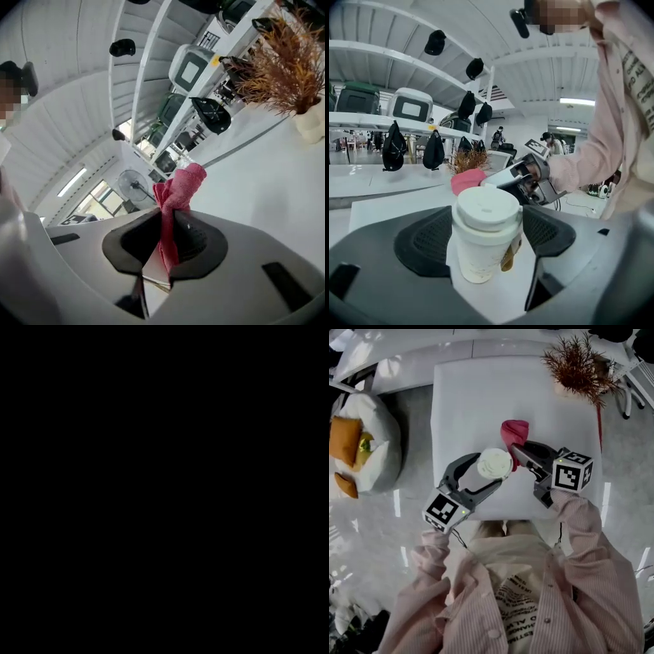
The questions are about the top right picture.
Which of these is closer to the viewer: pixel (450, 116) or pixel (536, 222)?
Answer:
Pixel (536, 222).
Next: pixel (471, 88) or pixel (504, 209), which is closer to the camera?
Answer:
Pixel (504, 209).
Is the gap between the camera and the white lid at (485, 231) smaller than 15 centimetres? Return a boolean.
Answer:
True
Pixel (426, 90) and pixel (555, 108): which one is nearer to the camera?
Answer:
Pixel (426, 90).
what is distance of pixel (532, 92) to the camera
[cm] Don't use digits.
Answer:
Two hundred forty-eight centimetres.
